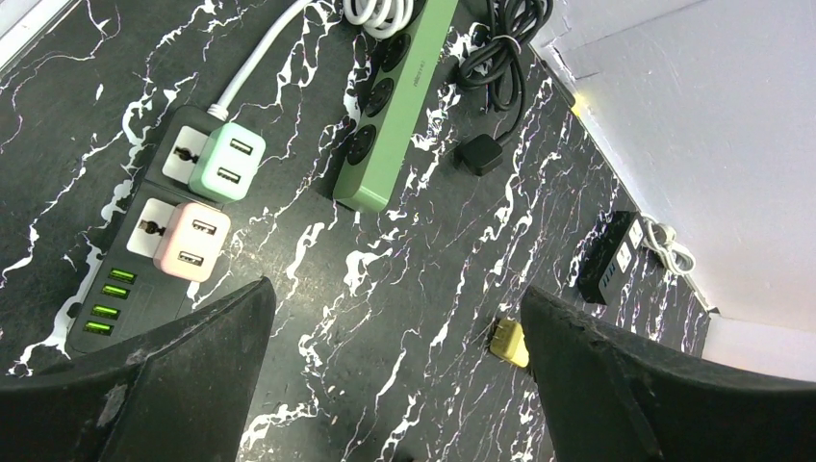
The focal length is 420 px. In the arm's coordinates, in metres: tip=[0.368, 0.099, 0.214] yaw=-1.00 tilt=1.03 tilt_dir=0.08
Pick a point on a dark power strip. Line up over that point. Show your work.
Dark power strip: pixel (137, 298)
Going straight down, the gripper lands at: (233, 255)
Gap right in the image ~ -0.064 m
Gap up in the image ~ -0.022 m
Image right, in the arm's axes = (cos(yaw), sin(yaw)) = (cos(-1.00), sin(-1.00)) = (0.540, -0.841)
Image up, in the arm's axes = (-sin(yaw), cos(yaw)) = (0.841, 0.540)
Move = gap right * image right + gap up * image up = -0.064 * (0.540, -0.841) + (-0.022) * (0.841, 0.540) = (-0.053, 0.042) m
Goal = tip + move = (0.368, 0.099) + (-0.053, 0.042) = (0.315, 0.141) m
Distance to move = sqrt((-0.053)**2 + 0.042**2) = 0.068 m
Lined up before the move (within 0.02 m)? 0.068 >= 0.02, so no
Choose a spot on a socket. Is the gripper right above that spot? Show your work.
Socket: pixel (378, 144)
Going straight down, the gripper lands at: (233, 255)
Gap right in the image ~ 0.096 m
Gap up in the image ~ 0.085 m
Image right, in the arm's axes = (cos(yaw), sin(yaw)) = (cos(-1.00), sin(-1.00)) = (0.540, -0.841)
Image up, in the arm's axes = (-sin(yaw), cos(yaw)) = (0.841, 0.540)
Move = gap right * image right + gap up * image up = 0.096 * (0.540, -0.841) + 0.085 * (0.841, 0.540) = (0.123, -0.035) m
Goal = tip + move = (0.368, 0.099) + (0.123, -0.035) = (0.491, 0.064) m
Distance to move = sqrt(0.123**2 + (-0.035)**2) = 0.128 m
Lined up (within 0.02 m)? 0.128 >= 0.02, so no
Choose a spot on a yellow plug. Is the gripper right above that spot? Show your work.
Yellow plug: pixel (508, 346)
Going straight down, the gripper lands at: (233, 255)
Gap right in the image ~ 0.282 m
Gap up in the image ~ -0.111 m
Image right, in the arm's axes = (cos(yaw), sin(yaw)) = (cos(-1.00), sin(-1.00)) = (0.540, -0.841)
Image up, in the arm's axes = (-sin(yaw), cos(yaw)) = (0.841, 0.540)
Move = gap right * image right + gap up * image up = 0.282 * (0.540, -0.841) + (-0.111) * (0.841, 0.540) = (0.059, -0.297) m
Goal = tip + move = (0.368, 0.099) + (0.059, -0.297) = (0.427, -0.198) m
Distance to move = sqrt(0.059**2 + (-0.297)**2) = 0.303 m
Lined up (within 0.02 m)? 0.303 >= 0.02, so no
